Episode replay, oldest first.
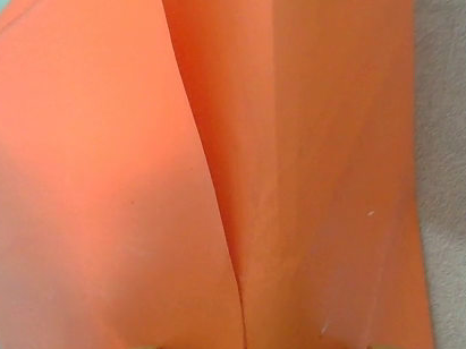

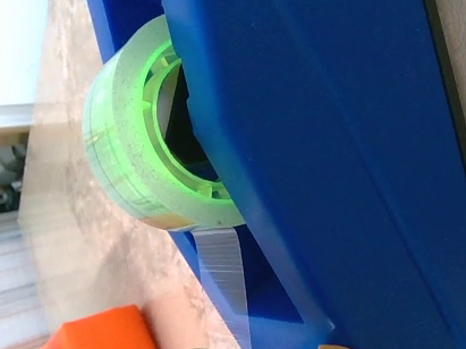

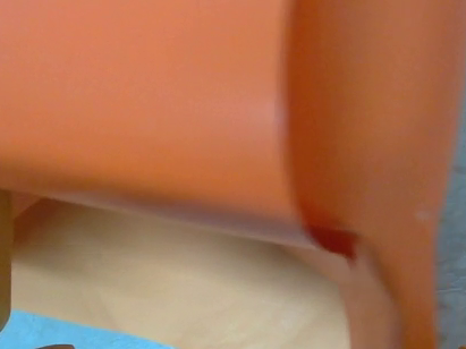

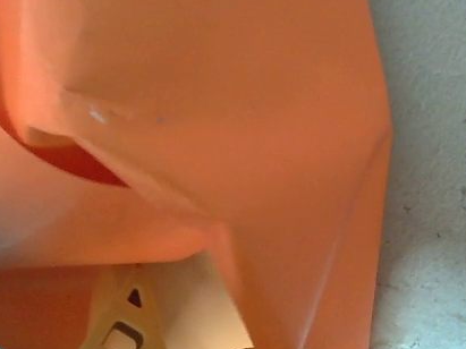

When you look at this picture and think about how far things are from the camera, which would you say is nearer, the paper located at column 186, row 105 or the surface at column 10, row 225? The paper located at column 186, row 105
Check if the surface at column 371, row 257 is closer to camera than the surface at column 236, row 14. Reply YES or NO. NO
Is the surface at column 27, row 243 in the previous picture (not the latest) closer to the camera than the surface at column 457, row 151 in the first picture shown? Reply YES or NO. NO
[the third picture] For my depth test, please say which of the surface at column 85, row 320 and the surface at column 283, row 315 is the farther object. The surface at column 85, row 320
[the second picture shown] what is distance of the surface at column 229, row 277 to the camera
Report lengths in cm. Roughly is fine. 11 centimetres
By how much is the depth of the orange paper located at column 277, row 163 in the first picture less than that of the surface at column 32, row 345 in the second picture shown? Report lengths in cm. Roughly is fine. 76 centimetres
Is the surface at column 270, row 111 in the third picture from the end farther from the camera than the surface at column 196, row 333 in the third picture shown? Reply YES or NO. NO
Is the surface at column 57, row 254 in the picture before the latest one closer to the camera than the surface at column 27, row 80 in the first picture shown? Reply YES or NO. NO
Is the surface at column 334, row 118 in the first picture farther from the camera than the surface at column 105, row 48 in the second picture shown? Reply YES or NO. NO
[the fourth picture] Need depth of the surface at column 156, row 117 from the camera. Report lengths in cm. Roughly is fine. 7 centimetres
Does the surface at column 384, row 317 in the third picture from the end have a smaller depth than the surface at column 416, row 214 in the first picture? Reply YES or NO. YES
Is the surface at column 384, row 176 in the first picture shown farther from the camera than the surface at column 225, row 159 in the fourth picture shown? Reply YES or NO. YES
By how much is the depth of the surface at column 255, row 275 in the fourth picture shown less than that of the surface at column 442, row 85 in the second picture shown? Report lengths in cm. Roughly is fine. 3 centimetres
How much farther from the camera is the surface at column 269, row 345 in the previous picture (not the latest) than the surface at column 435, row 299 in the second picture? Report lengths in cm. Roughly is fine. 4 centimetres
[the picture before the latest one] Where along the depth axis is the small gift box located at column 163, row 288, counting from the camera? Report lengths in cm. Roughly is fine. 14 centimetres
